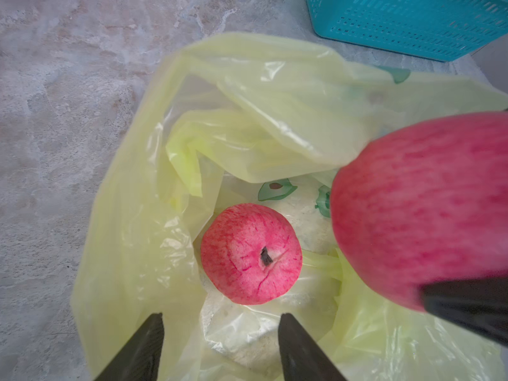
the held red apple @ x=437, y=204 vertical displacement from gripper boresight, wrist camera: 0.047 metres up
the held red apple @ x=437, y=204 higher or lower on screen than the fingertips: higher
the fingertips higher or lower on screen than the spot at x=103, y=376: higher
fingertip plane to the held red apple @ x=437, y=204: 0.014 metres
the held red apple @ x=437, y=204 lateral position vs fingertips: 0.087 metres to the right
